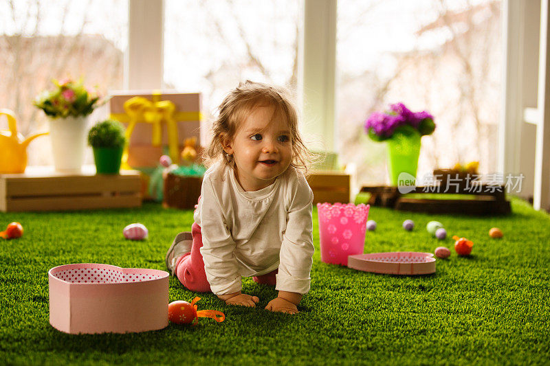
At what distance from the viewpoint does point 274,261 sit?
1.38 meters

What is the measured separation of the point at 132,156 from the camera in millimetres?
3139

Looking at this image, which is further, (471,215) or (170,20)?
(170,20)

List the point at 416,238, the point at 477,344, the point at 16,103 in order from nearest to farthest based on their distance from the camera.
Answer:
1. the point at 477,344
2. the point at 416,238
3. the point at 16,103

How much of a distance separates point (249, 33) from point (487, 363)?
3115 millimetres

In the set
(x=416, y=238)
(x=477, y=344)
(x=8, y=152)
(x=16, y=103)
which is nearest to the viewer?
(x=477, y=344)

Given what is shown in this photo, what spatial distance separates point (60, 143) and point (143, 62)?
2.92 feet

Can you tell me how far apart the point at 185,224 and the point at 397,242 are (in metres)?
0.86

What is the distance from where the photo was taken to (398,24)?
3752 mm

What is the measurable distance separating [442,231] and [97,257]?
3.96 feet

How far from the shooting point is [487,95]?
3775mm

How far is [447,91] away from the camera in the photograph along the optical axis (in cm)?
378

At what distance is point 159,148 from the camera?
317cm

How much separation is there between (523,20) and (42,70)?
2939 millimetres

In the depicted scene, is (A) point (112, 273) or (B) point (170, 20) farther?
(B) point (170, 20)

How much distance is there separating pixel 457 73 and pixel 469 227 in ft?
5.45

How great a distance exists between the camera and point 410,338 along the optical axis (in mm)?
1048

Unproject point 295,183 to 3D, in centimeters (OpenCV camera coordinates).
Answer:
(5, 0, 129)

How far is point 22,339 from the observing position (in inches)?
39.0

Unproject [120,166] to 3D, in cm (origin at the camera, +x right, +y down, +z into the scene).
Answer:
(-79, -8, 295)

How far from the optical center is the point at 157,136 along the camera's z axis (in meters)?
3.16

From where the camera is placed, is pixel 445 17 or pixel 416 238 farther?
pixel 445 17

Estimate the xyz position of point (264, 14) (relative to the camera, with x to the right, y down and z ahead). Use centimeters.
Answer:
(-7, -108, 372)
